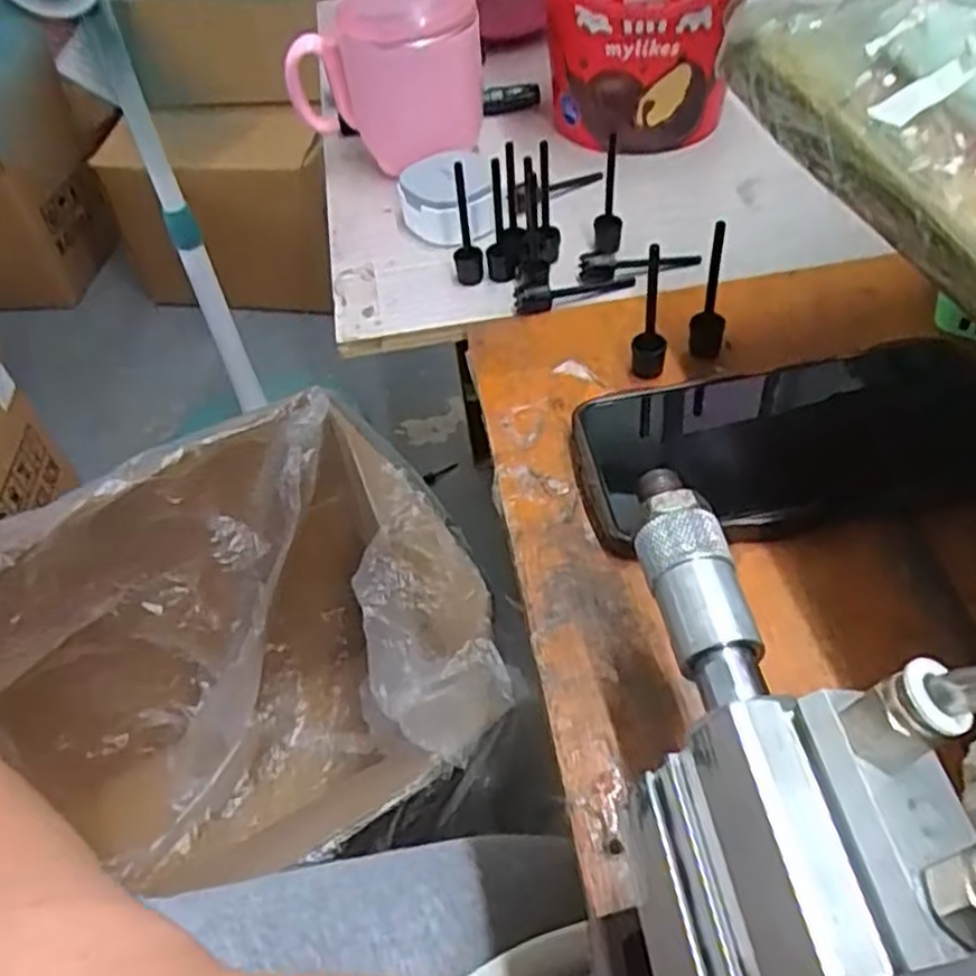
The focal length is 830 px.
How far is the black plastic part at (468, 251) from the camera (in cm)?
41.2
